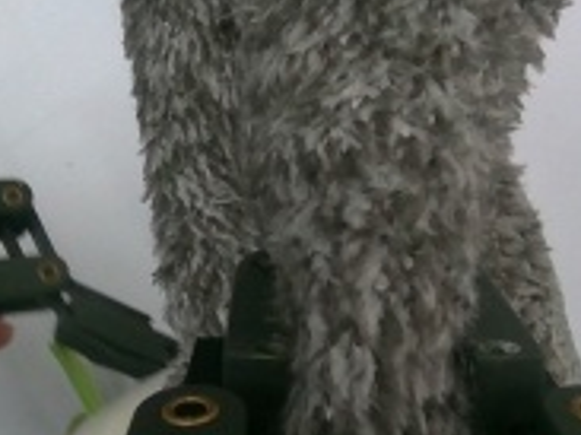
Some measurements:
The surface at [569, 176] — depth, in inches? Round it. 9 inches
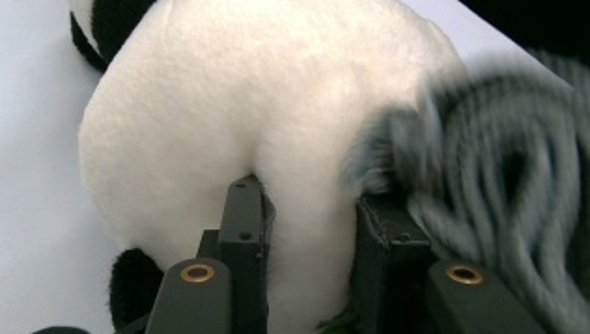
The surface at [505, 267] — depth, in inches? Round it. 4 inches
